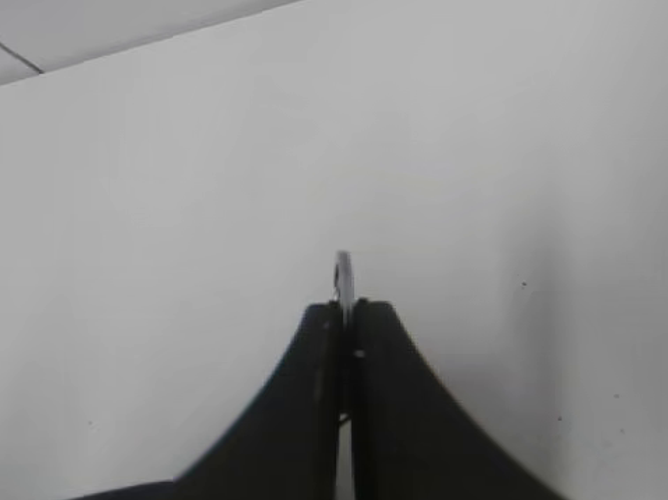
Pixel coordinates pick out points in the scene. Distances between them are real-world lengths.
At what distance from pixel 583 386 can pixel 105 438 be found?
8.47 inches

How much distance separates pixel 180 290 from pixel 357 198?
10.0 centimetres

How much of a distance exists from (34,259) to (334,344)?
13.66 inches

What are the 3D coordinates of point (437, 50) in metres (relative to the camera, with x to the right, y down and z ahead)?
(0.047, -0.090, 0.303)

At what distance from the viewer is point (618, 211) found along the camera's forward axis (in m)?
0.235

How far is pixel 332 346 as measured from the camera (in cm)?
10.1

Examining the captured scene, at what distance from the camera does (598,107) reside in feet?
0.829

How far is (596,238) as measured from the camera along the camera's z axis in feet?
0.772

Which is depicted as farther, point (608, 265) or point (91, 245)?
point (91, 245)

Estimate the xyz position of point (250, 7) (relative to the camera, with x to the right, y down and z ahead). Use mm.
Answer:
(-49, -142, 394)

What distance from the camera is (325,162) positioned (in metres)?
0.315

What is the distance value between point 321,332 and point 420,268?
0.550ft

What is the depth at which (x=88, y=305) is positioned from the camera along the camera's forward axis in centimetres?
36.4

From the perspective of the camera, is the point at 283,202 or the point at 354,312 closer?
the point at 354,312

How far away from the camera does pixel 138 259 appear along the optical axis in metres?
0.357

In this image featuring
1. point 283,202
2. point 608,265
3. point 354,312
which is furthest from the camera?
point 283,202

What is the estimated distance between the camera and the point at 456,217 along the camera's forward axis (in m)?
0.268

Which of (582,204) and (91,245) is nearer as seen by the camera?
(582,204)

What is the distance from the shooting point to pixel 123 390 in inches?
12.96

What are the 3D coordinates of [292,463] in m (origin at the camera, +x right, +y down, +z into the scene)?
(-0.004, 0.022, 0.074)

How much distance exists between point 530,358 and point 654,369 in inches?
1.51

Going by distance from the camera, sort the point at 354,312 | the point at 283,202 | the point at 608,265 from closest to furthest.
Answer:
the point at 354,312 → the point at 608,265 → the point at 283,202

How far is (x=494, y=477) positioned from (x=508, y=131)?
0.714ft
